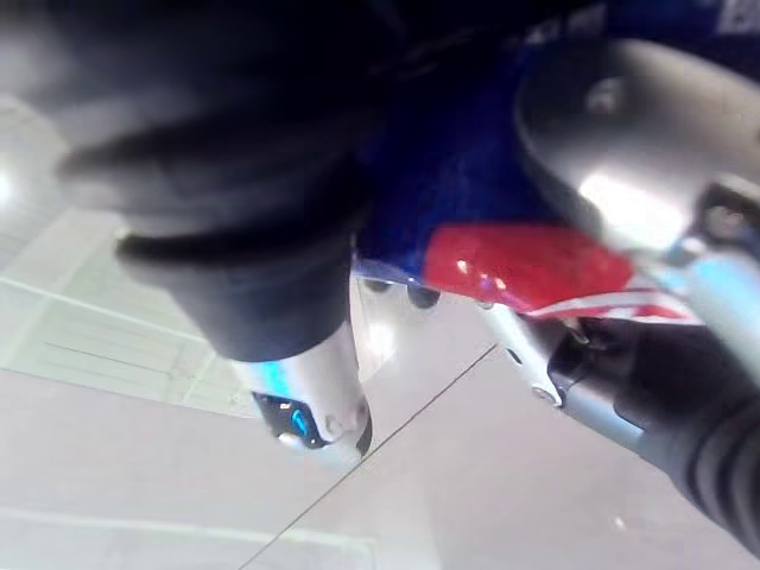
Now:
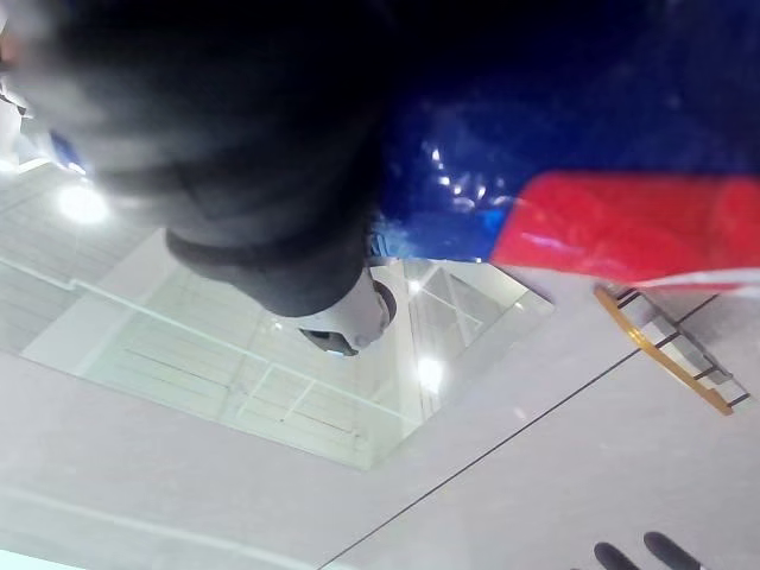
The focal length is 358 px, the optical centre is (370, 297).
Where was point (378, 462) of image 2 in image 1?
hidden
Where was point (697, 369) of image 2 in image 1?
hidden
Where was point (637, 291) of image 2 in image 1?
hidden
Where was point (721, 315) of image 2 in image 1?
hidden
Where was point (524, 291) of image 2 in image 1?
hidden
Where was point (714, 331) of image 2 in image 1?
hidden
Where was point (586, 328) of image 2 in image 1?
hidden
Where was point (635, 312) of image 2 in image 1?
hidden
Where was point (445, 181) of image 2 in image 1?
moved
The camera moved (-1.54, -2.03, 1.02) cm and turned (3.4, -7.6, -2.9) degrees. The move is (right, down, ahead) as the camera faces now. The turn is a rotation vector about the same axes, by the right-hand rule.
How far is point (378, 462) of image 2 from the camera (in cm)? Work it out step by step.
In image 1: hidden, so can't triangulate
Estimated depth ≈ 81.5 cm
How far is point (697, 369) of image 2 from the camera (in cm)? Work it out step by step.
In image 1: hidden, so can't triangulate
Estimated depth ≈ 62.7 cm
